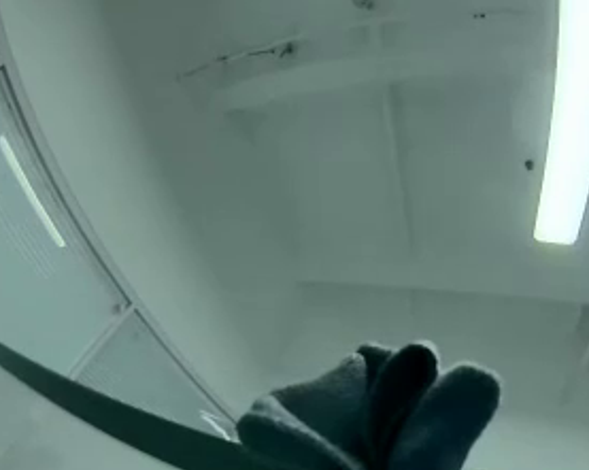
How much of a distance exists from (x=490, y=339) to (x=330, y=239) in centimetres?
147.7

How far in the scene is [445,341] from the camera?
2128mm

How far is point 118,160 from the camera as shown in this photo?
5.396ft

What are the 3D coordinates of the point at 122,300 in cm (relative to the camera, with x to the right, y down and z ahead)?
(-88.6, 29.0, 162.0)

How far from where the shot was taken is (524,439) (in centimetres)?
135.1

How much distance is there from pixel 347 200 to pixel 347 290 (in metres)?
0.931

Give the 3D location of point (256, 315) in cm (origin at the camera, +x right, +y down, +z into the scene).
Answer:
(-30.9, 60.6, 248.1)

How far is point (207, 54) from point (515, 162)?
6.384ft

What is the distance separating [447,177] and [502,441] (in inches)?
68.06

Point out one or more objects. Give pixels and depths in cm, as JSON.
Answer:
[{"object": "dark bunched cloth", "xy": [381, 428], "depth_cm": 8.6}]

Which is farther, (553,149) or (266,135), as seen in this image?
(266,135)

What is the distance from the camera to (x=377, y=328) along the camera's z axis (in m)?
2.444

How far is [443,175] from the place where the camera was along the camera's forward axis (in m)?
1.912

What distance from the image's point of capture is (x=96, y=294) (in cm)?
151.0

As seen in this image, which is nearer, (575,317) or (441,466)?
(441,466)

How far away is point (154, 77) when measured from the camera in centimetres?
181.0

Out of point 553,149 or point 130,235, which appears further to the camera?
point 130,235

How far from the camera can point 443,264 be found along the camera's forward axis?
2.219m
